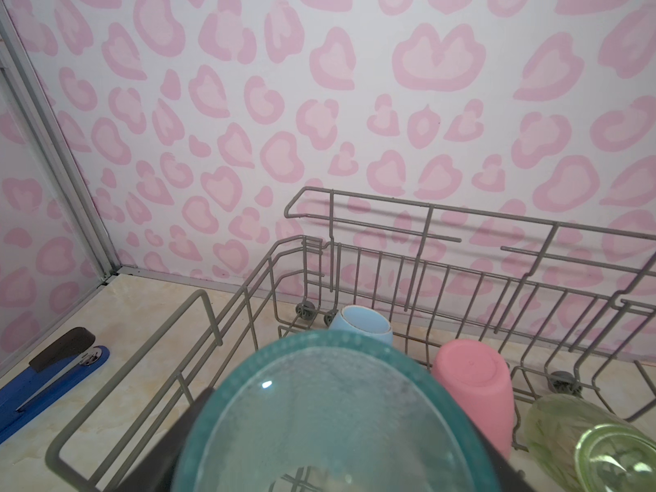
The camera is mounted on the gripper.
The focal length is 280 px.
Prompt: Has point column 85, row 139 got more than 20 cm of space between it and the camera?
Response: yes

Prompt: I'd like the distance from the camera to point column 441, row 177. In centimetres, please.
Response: 39.6 cm

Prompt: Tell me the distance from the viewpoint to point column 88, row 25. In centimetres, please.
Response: 36.5 cm

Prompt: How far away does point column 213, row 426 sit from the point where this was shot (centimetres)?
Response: 6.4 cm

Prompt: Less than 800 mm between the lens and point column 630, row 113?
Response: yes

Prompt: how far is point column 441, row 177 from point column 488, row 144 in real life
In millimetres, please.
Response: 65 mm

